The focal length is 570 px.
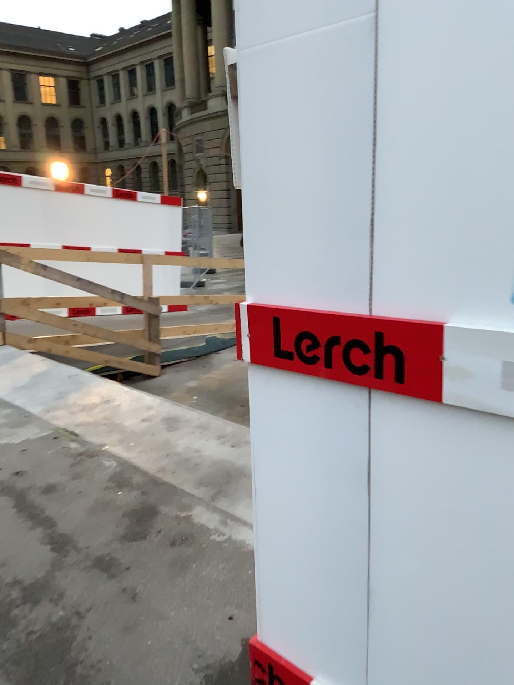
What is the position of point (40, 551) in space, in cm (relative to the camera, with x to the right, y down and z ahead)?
(-87, 88, 230)

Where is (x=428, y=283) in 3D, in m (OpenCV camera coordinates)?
(0.31, -0.09, 1.02)

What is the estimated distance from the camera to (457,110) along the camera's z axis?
0.93m

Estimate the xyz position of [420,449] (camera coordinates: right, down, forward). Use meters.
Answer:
(0.32, 0.22, 1.11)

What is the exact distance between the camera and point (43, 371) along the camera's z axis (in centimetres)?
466

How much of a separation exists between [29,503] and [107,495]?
366 millimetres

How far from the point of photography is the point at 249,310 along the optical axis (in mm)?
1385

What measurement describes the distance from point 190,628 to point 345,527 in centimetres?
86

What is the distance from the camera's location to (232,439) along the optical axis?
3.27 metres

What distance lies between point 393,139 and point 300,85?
0.25 meters

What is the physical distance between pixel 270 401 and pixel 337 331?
12.0 inches

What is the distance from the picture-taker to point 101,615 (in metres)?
1.91

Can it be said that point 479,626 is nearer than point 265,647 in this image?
Yes

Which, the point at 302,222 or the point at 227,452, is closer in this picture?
the point at 302,222

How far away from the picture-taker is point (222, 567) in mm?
2131

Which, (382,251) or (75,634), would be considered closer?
(382,251)

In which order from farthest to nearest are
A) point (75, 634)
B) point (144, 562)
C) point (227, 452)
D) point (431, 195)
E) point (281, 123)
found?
point (227, 452)
point (144, 562)
point (75, 634)
point (281, 123)
point (431, 195)

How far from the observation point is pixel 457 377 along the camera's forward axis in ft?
3.29

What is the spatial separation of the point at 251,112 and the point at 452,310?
63 centimetres

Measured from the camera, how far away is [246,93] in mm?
1252

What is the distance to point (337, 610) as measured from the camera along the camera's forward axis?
1355 millimetres

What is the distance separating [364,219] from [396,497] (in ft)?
1.87

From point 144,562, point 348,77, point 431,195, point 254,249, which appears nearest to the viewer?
point 431,195
